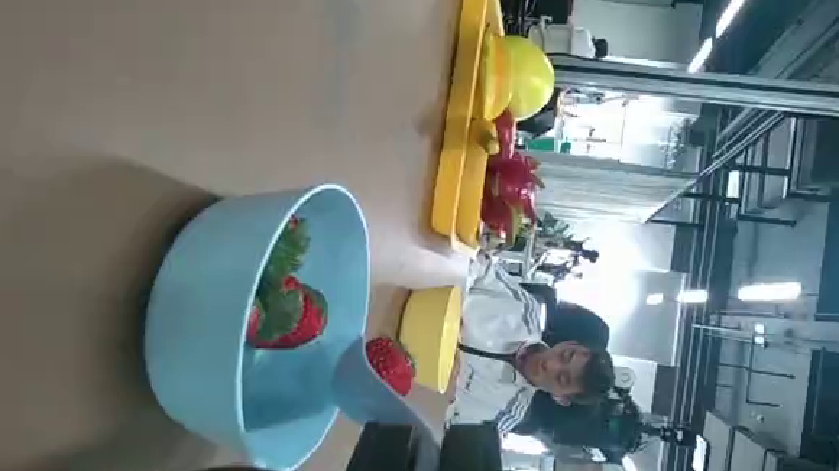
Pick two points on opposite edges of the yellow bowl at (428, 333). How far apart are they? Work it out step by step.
Actual span ~ 9.9 cm
Edge pixels: (421, 383), (436, 288)
Span in the image = sqrt((436 - 421)**2 + (383 - 288)**2) = 96 px
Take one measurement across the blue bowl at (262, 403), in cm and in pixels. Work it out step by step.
Actual span ~ 9.3 cm
Edge pixels: (213, 441), (299, 190)
Span in the image = sqrt((299 - 213)**2 + (441 - 190)**2) = 265 px
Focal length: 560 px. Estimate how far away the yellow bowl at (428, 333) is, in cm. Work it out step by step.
Depth = focal length * actual span / span in the image = 560 * 9.9 / 96 = 57.8 cm
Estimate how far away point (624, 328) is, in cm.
643.7
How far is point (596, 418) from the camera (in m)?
2.336
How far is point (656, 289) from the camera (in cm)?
647.2
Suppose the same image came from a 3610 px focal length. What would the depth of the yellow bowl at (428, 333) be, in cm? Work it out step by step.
Depth = focal length * actual span / span in the image = 3610 * 9.9 / 96 = 372.3 cm
